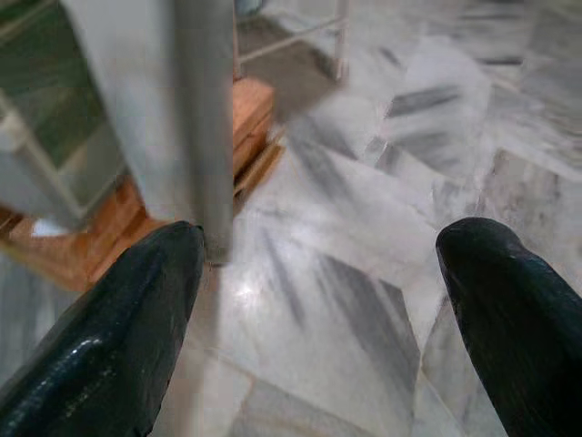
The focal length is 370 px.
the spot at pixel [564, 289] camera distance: 2.6 inches.
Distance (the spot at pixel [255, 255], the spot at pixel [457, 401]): 20.6 inches.
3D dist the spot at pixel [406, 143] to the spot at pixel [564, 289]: 43.8 inches.
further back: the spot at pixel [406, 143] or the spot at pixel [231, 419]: The spot at pixel [406, 143].
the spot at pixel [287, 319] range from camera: 31.0 inches.
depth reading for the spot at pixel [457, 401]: 29.9 inches.
